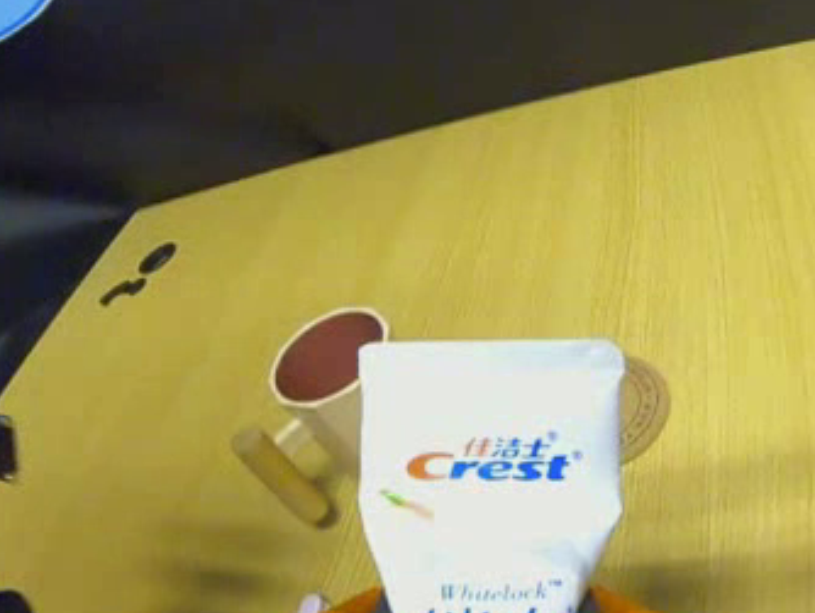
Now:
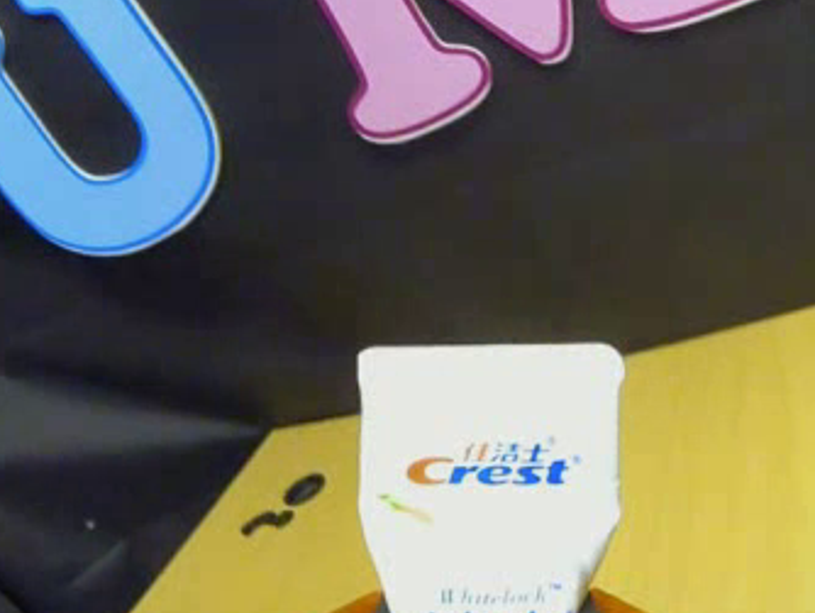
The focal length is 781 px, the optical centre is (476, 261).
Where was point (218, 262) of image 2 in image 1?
[74, 54]
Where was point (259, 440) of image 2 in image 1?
[123, 221]
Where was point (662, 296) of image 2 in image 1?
[467, 72]
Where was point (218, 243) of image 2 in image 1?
[71, 31]
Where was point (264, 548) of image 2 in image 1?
[121, 315]
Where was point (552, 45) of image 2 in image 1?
out of view
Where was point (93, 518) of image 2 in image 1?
out of view
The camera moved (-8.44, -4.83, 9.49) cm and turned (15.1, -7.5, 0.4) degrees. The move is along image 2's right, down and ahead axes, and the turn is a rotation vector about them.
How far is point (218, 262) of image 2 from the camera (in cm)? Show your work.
In image 1: (74, 54)
Lens distortion: too large to triangulate
Estimated depth ≈ 75.9 cm
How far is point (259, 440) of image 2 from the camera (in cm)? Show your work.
In image 1: (123, 221)
Lens distortion: too large to triangulate
Estimated depth ≈ 101.2 cm
